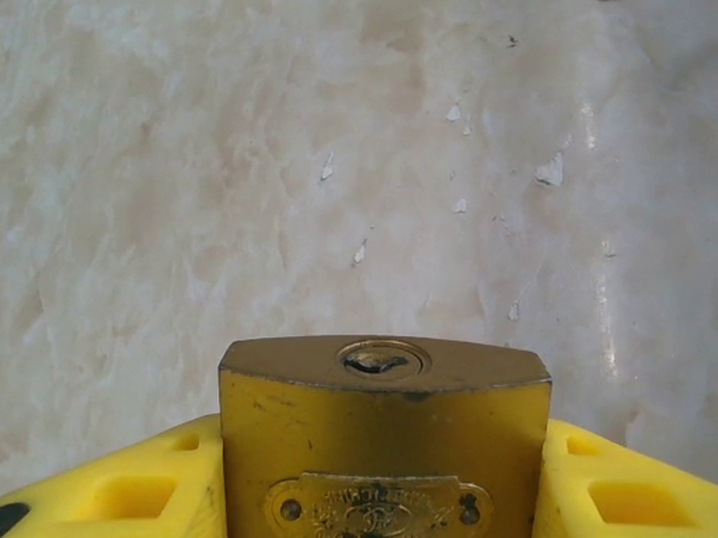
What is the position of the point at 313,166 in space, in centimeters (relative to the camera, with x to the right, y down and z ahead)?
(-2.4, -5.6, 29.8)

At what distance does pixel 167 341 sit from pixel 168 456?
0.26 m

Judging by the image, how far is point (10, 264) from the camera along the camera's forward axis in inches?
16.12

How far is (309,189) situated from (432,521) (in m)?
0.24

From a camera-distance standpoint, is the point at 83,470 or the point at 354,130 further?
the point at 354,130

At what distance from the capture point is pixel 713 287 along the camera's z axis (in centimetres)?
20.0

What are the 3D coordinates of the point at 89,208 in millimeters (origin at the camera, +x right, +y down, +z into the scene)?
(-185, -42, 380)

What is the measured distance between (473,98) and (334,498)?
0.23 m

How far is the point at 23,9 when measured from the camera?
0.48 metres

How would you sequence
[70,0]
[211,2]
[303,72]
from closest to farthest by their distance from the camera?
[303,72], [211,2], [70,0]

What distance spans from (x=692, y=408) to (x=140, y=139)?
347 millimetres

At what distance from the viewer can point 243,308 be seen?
0.30 m

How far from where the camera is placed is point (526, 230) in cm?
23.7

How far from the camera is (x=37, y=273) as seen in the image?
1.288 feet

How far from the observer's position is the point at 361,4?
1.004 ft

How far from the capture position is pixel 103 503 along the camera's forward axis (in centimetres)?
6.9

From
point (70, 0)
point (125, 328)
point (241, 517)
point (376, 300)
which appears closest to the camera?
point (241, 517)

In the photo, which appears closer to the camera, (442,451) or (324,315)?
(442,451)

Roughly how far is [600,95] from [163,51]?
0.29m

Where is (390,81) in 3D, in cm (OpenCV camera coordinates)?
(1.7, -9.8, 28.6)

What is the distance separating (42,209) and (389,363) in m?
0.40

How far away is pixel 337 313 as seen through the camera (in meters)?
0.27

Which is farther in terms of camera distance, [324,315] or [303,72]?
[303,72]
